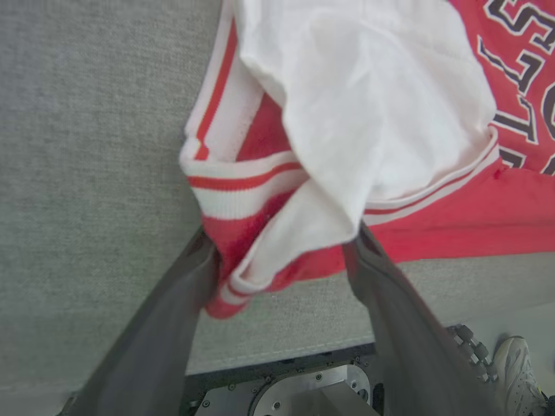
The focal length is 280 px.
Operator: What is the depth value of the point at 166,24? [centimetres] Roughly is fine. Use a full sentence.
Robot: In camera coordinates, the point at 166,24 has a depth of 10 centimeters.
Operator: Along the viewing direction, how far away is the point at 45,84? [centimetres] Roughly is fine. Use a full sentence.
Robot: The z-distance from the camera to the point at 45,84 is 9 centimeters.
Operator: How much distance separates the camera from the point at 483,237? [centimetres] Roughly is fine. Use a full sentence.
Robot: The z-distance from the camera to the point at 483,237 is 18 centimeters.
Operator: Checking: how far is the point at 104,108 from my camera right now? [centimetres] Roughly is fine. Use a full sentence.
Robot: Along the camera's viewing axis, the point at 104,108 is 9 centimeters out.
Operator: How far off is the point at 33,185 from whoever took this picture? [centimetres] Roughly is fine. Use a full sentence.
Robot: In camera coordinates, the point at 33,185 has a depth of 9 centimeters.
Operator: i need the depth for the point at 303,36
[centimetres] Roughly is fine. Use a full sentence.
Robot: Along the camera's viewing axis, the point at 303,36 is 9 centimeters out.
Operator: Judging from the image, how far is the point at 364,289 from the point at 33,185? [centimetres] Roughly is fine. Use a full sentence.
Robot: The point at 364,289 and the point at 33,185 sit about 11 centimeters from each other.
Operator: In three-dimensional space, how far apart are the point at 104,108 and the point at 483,237? [centimetres] Roughly is fine. Use a full sentence.
Robot: The segment joining the point at 104,108 and the point at 483,237 has a length of 21 centimeters.
